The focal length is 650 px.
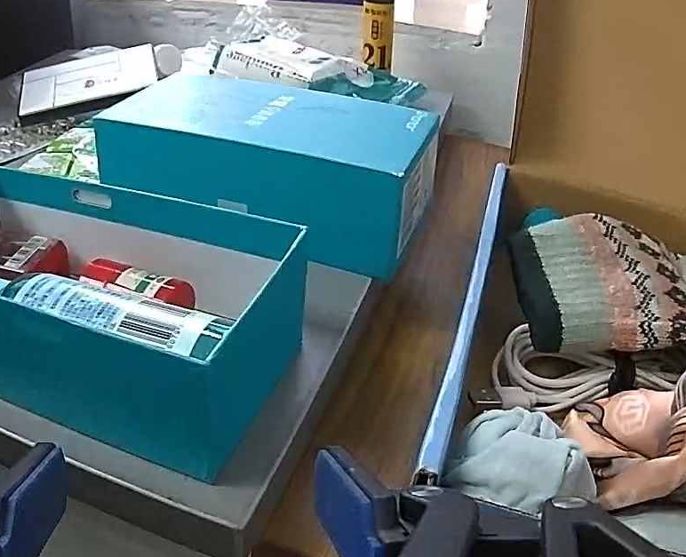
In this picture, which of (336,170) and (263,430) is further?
(336,170)

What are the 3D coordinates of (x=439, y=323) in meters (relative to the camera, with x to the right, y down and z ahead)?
(0.049, 0.022, 0.335)

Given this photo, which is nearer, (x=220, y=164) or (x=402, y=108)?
(x=220, y=164)

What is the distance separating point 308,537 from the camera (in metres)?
0.22

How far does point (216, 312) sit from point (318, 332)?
0.141 ft

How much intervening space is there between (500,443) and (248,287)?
0.371ft

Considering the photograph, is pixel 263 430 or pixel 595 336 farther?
pixel 595 336

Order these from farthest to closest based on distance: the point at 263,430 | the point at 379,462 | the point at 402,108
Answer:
the point at 402,108
the point at 379,462
the point at 263,430

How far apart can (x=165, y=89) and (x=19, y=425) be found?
0.21 m

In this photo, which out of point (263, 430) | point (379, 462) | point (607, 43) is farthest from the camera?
point (607, 43)

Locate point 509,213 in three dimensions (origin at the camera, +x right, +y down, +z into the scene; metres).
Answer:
(0.100, -0.038, 0.384)

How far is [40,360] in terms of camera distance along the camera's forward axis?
0.20 metres

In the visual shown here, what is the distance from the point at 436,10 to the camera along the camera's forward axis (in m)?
0.63

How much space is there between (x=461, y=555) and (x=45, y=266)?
23.8 cm

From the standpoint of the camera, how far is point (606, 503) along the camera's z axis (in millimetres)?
211

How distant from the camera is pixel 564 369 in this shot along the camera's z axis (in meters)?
0.30

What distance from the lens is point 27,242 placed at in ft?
0.91

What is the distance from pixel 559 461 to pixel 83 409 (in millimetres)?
155

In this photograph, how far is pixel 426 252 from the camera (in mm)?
388

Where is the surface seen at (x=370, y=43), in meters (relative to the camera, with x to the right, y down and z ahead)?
(0.028, -0.190, 0.518)

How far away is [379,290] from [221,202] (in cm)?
8.7

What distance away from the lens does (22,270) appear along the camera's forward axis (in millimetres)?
254

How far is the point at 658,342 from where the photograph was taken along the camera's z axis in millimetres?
267
